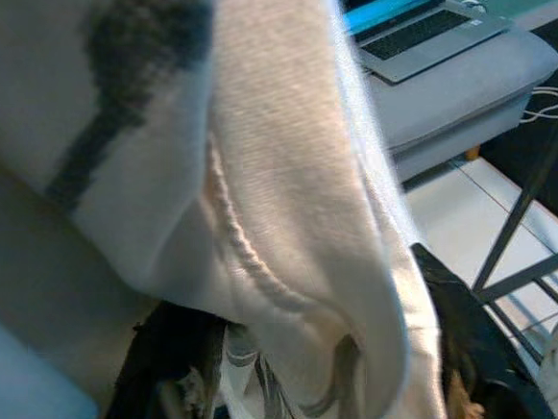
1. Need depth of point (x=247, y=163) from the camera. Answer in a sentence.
From the lens, point (x=247, y=163) is about 2.5 in away.
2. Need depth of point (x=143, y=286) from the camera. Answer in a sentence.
From the lens, point (x=143, y=286) is about 2.6 in away.
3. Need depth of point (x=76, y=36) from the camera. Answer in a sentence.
From the lens, point (x=76, y=36) is about 2.9 in away.
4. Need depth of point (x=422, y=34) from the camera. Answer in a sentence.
From the lens, point (x=422, y=34) is about 37.9 in away.
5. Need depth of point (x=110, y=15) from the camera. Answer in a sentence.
From the lens, point (x=110, y=15) is about 2.6 in away.
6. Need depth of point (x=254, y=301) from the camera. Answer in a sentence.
From the lens, point (x=254, y=301) is about 2.6 in away.
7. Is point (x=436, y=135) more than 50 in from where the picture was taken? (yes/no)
no
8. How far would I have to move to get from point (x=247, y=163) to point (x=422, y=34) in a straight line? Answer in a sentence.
From point (x=247, y=163) to point (x=422, y=34) it is 41.6 in.
